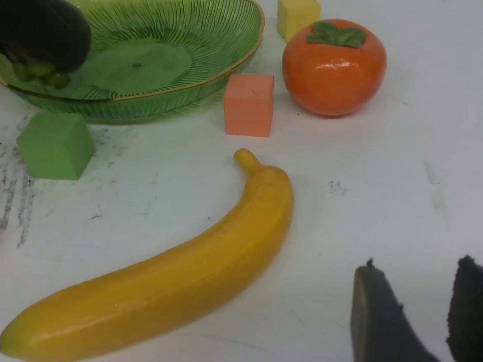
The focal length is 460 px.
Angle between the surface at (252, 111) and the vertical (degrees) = 1
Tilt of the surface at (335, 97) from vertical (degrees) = 8
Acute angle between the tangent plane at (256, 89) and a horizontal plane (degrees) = 3
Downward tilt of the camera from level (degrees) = 43
